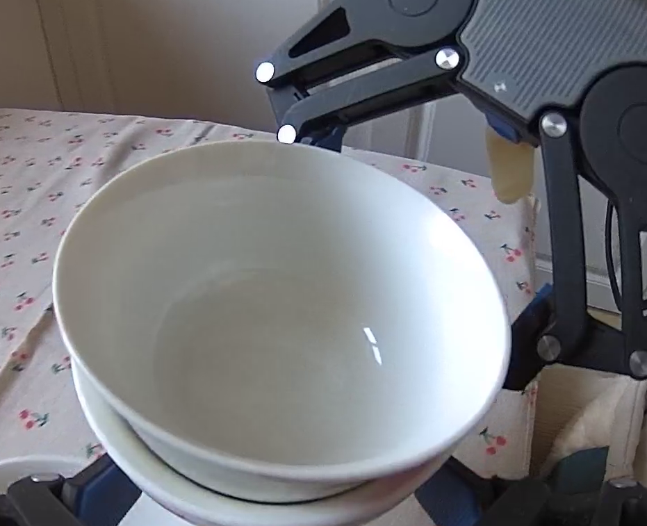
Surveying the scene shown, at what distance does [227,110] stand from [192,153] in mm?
810

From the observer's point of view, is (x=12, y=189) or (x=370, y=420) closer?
(x=370, y=420)

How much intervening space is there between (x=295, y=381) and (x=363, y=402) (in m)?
0.021

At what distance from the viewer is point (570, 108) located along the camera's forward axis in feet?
0.450

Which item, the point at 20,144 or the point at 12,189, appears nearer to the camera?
the point at 12,189

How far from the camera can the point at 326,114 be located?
177 millimetres

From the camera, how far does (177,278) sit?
14.6cm

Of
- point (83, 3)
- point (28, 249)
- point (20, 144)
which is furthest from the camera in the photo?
point (83, 3)

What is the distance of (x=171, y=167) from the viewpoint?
140 mm

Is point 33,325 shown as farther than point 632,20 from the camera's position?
Yes

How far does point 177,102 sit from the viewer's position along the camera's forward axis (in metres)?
0.917

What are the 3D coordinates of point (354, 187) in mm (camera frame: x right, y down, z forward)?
(10, -23, 156)

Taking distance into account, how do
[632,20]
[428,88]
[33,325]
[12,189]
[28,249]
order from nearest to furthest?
[632,20] → [428,88] → [33,325] → [28,249] → [12,189]

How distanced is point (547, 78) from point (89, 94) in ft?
3.304

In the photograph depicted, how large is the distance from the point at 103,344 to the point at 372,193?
88 mm

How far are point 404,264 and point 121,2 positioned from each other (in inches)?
34.43

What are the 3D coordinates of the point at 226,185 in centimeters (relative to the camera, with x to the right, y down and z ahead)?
(-2.9, -2.3, 15.1)

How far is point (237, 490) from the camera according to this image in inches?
3.41

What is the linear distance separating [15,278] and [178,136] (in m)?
0.204

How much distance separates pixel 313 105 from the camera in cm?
17.8

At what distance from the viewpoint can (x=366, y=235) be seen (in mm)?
158

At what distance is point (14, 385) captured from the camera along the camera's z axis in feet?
0.852

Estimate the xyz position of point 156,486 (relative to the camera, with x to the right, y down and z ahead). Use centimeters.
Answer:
(-3.1, 4.1, 8.6)
